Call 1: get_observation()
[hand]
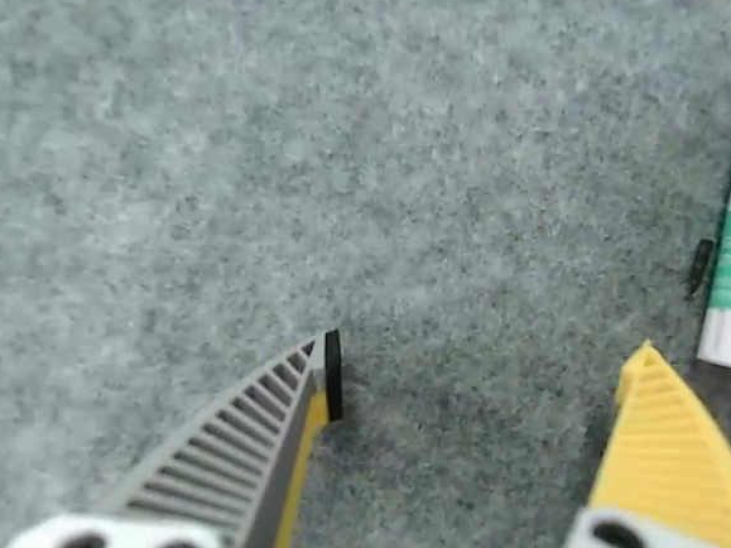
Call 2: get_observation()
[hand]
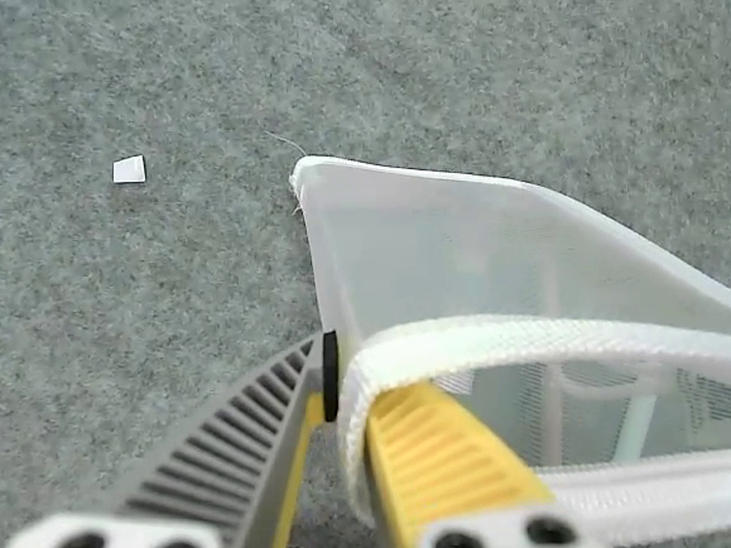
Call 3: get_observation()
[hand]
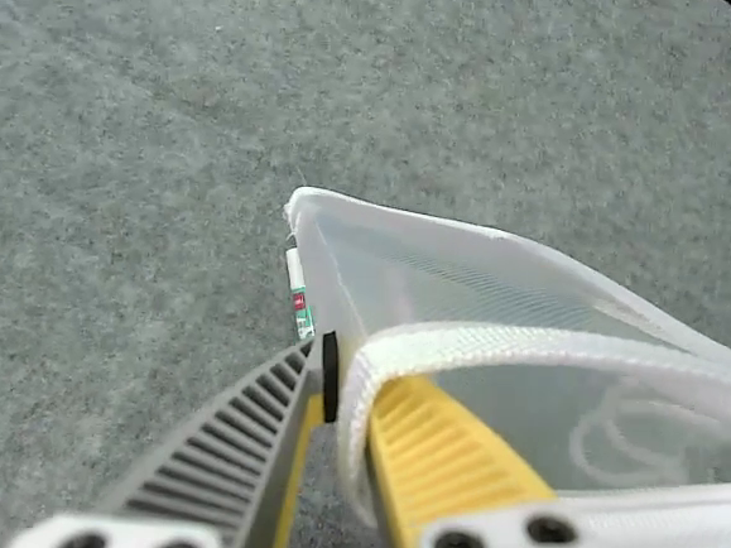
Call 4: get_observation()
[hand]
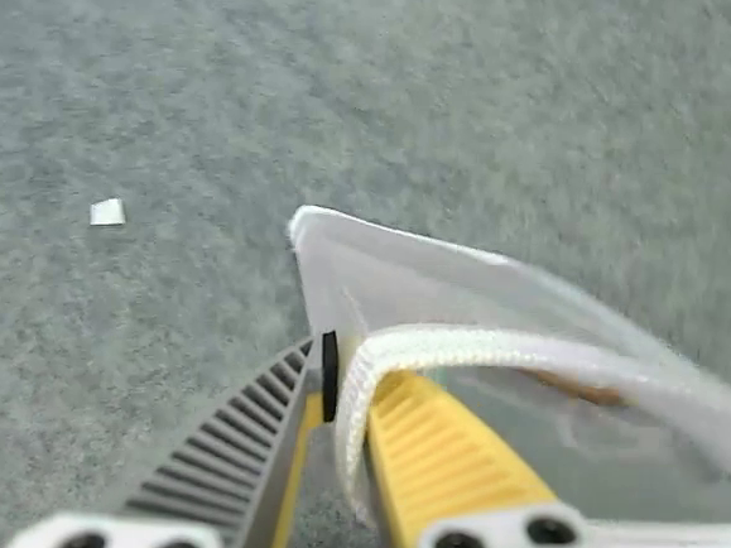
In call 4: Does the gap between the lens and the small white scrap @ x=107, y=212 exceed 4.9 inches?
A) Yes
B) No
A
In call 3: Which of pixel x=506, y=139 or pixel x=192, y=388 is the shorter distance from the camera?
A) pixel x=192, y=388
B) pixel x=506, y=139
A
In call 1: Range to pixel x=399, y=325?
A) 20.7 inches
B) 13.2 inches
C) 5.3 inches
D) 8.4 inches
C
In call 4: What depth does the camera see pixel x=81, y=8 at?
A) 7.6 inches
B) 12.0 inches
B
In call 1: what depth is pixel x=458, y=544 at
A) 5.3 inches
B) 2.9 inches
A
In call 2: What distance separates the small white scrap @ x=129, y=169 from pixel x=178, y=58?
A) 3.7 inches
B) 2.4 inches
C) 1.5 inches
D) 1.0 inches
B
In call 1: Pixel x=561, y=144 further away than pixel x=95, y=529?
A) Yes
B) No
A
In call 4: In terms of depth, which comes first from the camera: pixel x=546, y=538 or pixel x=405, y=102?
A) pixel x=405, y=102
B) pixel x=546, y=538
B
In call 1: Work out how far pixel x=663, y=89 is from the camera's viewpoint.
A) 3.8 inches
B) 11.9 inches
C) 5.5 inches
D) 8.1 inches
C
